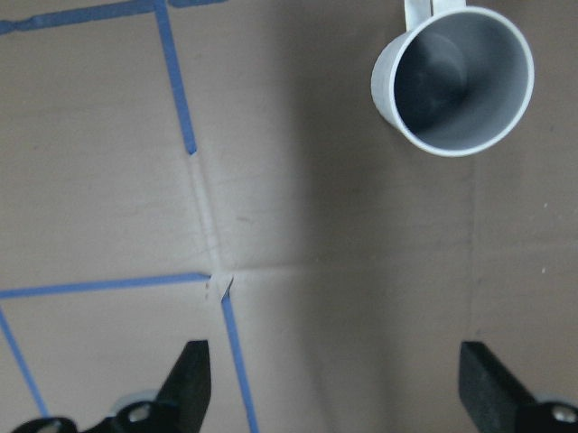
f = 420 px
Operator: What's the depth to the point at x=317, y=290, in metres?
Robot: Roughly 0.417 metres from the viewpoint.
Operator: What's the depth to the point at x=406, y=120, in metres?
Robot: Roughly 0.351 metres from the viewpoint.
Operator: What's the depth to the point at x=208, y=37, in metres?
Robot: Roughly 0.334 metres from the viewpoint.
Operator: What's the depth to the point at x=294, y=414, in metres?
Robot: Roughly 0.476 metres from the viewpoint.
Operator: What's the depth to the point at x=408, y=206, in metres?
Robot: Roughly 0.381 metres from the viewpoint.
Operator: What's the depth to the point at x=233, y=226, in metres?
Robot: Roughly 0.395 metres from the viewpoint.
